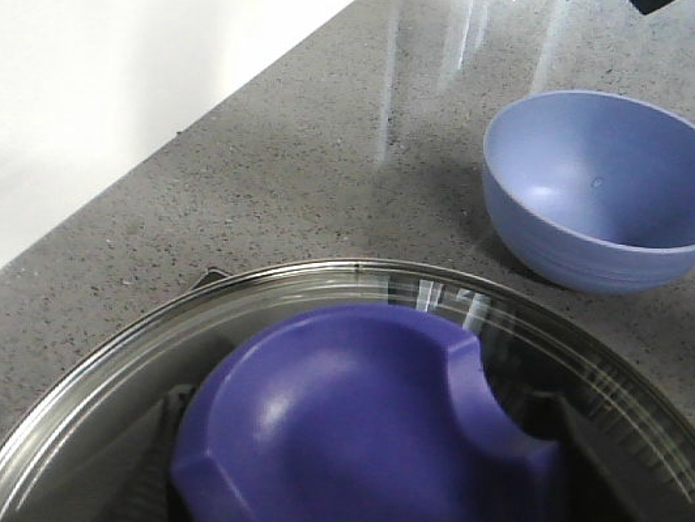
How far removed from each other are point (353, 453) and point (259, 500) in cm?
1.5

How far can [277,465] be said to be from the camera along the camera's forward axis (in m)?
0.097

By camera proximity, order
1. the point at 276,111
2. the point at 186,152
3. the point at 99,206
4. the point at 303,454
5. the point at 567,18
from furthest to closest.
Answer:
1. the point at 567,18
2. the point at 276,111
3. the point at 186,152
4. the point at 99,206
5. the point at 303,454

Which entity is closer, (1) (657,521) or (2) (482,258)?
(1) (657,521)

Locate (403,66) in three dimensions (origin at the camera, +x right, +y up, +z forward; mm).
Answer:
(48, 169, 556)

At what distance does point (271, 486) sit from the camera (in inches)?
3.73

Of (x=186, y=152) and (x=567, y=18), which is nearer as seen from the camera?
(x=186, y=152)

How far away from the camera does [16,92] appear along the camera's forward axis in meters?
0.338

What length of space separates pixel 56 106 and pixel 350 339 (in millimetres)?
320

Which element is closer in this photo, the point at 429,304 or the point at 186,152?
the point at 429,304

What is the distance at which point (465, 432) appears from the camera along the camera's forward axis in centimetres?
9.7

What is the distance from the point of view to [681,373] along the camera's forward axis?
35.4 centimetres

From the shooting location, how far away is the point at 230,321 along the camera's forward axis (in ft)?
0.577

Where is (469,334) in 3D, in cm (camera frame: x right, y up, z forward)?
(2.0, -1.2, 10.5)

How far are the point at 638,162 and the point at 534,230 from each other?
0.131m

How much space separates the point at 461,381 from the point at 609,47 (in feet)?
1.952

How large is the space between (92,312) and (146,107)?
0.147 m

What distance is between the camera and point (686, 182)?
0.406m

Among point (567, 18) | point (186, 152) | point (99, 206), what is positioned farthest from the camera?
point (567, 18)

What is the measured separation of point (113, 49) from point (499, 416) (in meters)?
0.360

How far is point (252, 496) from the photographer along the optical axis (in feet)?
0.303

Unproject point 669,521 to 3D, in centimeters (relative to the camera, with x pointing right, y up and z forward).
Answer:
(3.6, -2.9, 7.2)

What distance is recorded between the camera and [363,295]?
18.4 centimetres
